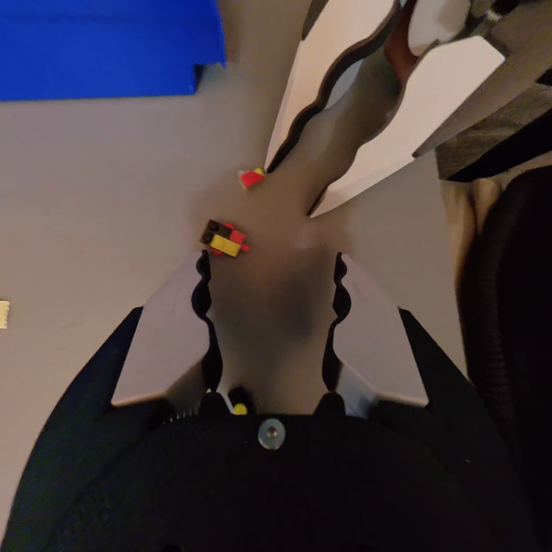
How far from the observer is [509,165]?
31.5 cm

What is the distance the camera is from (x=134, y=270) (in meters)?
0.14

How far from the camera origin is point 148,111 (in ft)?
0.48

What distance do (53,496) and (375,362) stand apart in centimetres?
7.9

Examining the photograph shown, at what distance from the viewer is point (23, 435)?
0.13 meters

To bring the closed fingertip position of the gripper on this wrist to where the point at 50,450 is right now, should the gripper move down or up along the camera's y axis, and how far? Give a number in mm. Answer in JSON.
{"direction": "down", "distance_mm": 53}

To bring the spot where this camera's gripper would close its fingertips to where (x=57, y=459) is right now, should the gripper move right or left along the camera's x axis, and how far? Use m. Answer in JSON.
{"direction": "left", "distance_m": 0.046}

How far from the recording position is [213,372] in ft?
0.24

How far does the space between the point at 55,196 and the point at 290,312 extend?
0.16m

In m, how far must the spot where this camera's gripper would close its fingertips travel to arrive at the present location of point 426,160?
0.14

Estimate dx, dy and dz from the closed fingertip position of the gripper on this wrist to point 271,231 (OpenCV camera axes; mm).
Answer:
(-3, -16, 7)

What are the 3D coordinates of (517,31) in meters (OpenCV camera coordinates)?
(0.087, -0.088, 0.083)

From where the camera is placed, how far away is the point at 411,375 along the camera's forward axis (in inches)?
2.61

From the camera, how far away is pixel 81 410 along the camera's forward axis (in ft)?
0.19

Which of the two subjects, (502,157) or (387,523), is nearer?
(387,523)

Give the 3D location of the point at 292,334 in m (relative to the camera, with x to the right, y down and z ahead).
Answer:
(0.011, 0.040, 0.161)

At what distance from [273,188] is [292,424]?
0.14 metres

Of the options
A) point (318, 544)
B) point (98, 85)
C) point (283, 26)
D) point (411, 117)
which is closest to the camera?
point (318, 544)

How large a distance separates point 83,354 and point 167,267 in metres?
0.07

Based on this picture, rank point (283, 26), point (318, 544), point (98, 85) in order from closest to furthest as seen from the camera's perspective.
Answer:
point (318, 544) < point (98, 85) < point (283, 26)

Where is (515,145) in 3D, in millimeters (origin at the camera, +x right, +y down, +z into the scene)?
(310, -170, 300)

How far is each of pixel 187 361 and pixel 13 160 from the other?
168mm

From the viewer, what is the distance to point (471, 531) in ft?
0.13

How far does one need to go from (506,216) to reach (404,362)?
0.26m

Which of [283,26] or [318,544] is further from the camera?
[283,26]

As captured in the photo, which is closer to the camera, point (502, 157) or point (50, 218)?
point (50, 218)

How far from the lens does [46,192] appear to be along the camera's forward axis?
13.6 centimetres
